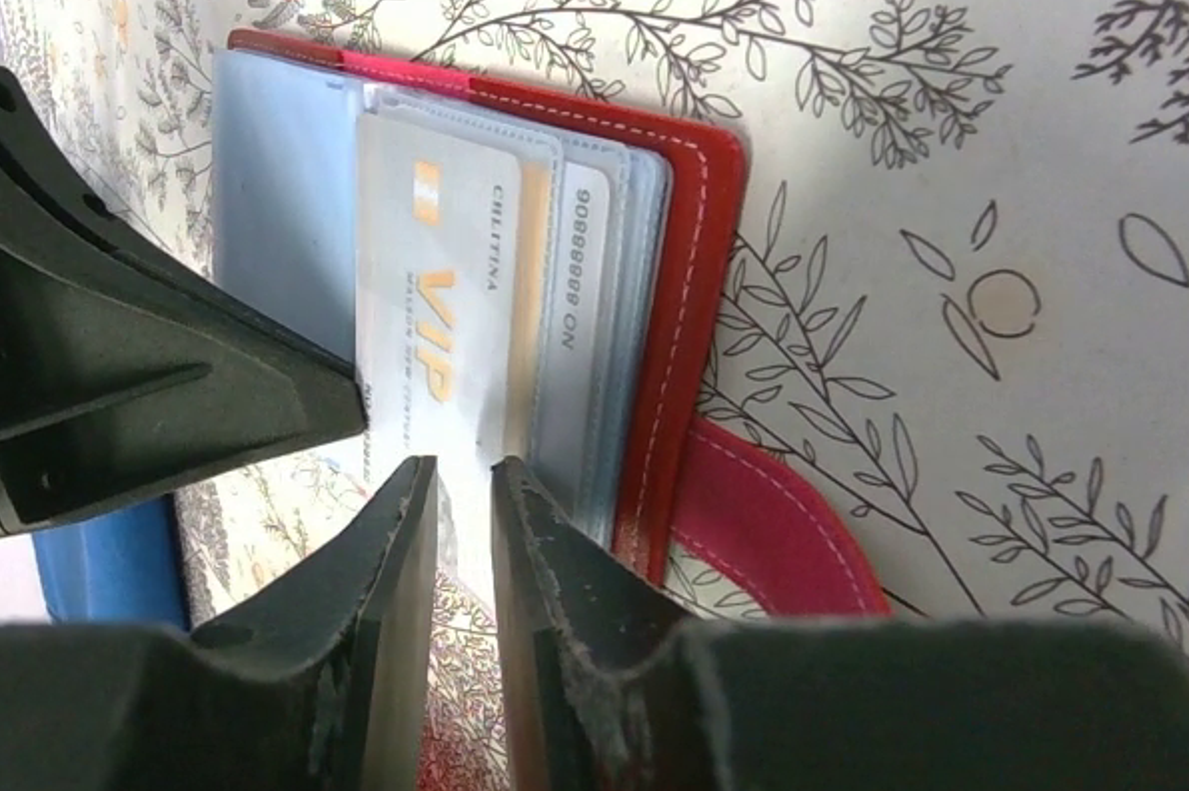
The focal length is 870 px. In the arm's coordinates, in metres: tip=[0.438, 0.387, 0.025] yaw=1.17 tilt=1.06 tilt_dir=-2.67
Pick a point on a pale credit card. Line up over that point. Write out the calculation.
Pale credit card: pixel (442, 304)
Going straight down, the gripper lands at: (543, 445)
Gap right in the image ≈ -0.019 m
Gap up in the image ≈ 0.025 m
Image right, in the arm's axes = (cos(yaw), sin(yaw)) = (cos(1.17), sin(1.17)) = (0.390, 0.921)
Image up, in the arm's axes = (-sin(yaw), cos(yaw)) = (-0.921, 0.390)
Move = gap right · image right + gap up · image up = -0.019 · (0.390, 0.921) + 0.025 · (-0.921, 0.390) = (-0.030, -0.008) m
Goal = tip + move = (0.438, 0.387) + (-0.030, -0.008) = (0.408, 0.379) m
Distance to move = √((-0.030)² + (-0.008)²) = 0.031 m
Lined up before moving (within 0.02 m)? 0.031 ≥ 0.02, so no
